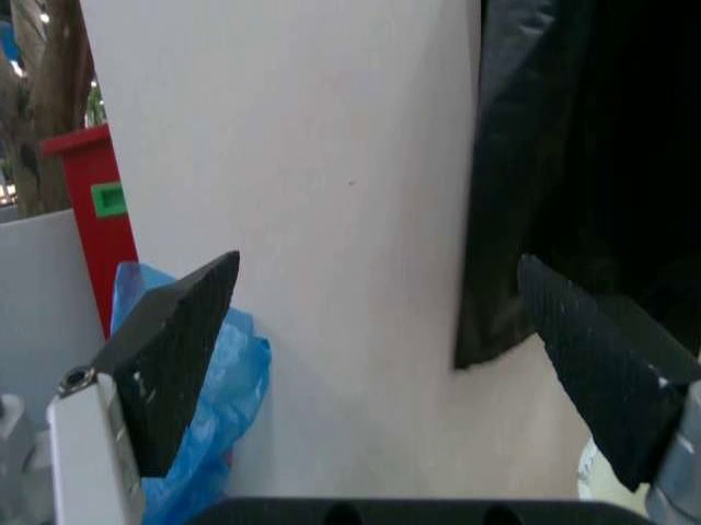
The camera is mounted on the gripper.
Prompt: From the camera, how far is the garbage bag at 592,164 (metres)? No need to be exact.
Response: 0.41 m, roughly.

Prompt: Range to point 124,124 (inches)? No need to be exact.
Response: It's roughly 16 in from the lens.

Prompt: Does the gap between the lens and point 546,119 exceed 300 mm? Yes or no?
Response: Yes.

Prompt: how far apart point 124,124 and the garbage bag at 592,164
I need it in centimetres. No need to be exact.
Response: I get 55 cm.

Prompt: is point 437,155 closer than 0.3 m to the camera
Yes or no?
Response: No.

